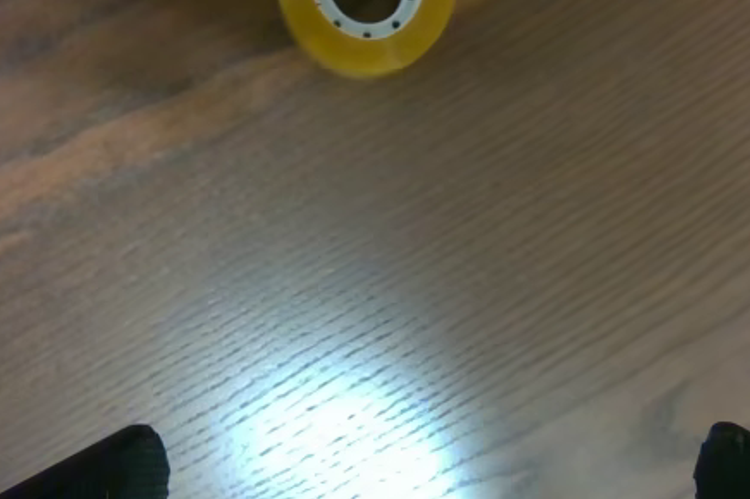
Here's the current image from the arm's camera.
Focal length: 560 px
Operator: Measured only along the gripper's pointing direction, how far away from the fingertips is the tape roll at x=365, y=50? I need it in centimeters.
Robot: ~11.5 centimeters
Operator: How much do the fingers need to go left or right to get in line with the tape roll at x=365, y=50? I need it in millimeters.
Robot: Left: 19 millimeters
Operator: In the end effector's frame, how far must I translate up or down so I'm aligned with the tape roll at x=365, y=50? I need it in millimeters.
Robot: Up: 60 millimeters
